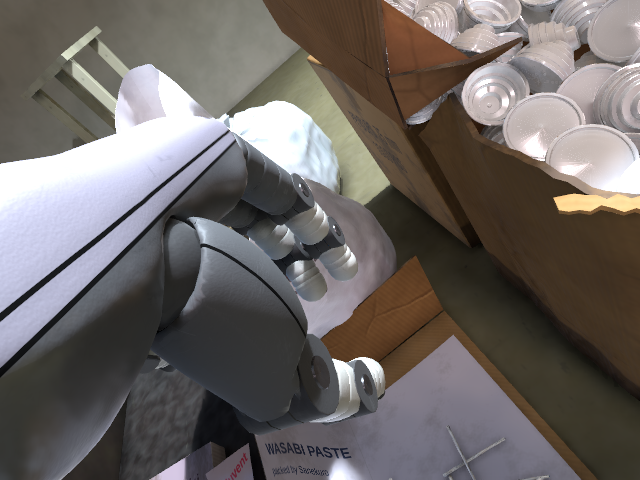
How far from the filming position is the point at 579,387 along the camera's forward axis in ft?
2.182

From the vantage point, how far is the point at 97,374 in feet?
0.183

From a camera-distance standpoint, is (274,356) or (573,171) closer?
(274,356)

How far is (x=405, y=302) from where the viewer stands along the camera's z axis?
2.844 ft

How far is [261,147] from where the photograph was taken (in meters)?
1.218

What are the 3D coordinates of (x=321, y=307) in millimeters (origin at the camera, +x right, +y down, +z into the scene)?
(3, 118, 724)

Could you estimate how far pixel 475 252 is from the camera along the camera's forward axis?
37.13 inches

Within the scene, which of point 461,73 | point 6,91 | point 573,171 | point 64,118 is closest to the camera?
point 573,171

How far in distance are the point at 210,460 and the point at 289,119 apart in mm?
940

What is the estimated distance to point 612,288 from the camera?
41.5 centimetres

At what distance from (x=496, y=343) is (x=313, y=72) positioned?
1962 mm

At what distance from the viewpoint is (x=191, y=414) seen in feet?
3.793

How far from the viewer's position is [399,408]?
809 millimetres

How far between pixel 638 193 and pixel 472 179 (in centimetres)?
28.1

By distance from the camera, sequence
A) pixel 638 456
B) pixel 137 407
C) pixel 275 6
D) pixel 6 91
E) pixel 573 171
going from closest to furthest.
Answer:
pixel 573 171, pixel 638 456, pixel 275 6, pixel 137 407, pixel 6 91

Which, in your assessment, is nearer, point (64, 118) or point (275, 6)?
point (275, 6)

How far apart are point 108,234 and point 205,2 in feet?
9.520

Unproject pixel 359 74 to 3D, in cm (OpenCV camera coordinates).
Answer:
(5.9, -24.7, 61.6)

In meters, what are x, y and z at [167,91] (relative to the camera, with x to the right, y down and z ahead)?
(-0.252, -0.246, 0.685)

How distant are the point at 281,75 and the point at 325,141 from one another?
1.498 meters

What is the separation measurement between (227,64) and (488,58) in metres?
2.536

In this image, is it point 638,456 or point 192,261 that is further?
point 638,456

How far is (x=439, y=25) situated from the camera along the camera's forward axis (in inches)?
21.91
